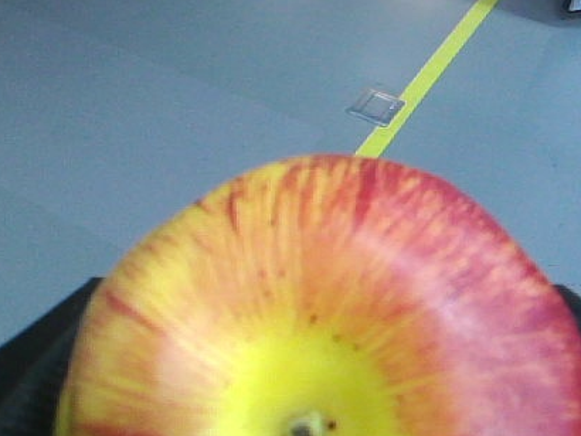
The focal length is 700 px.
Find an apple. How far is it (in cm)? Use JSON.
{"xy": [330, 343], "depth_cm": 8.6}
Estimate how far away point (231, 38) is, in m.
2.037
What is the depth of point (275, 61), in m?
1.964
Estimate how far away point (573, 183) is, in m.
1.648
